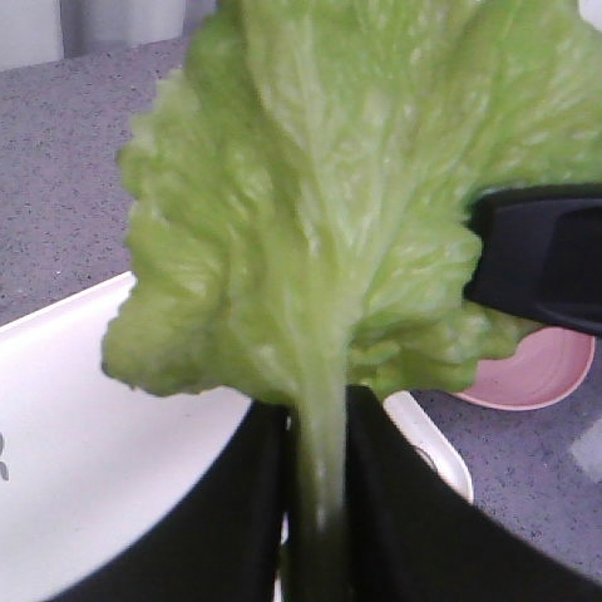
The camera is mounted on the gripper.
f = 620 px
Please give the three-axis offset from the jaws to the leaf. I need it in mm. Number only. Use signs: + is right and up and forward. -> 7, 47, 3
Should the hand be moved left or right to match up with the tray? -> left
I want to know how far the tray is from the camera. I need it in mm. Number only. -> 348
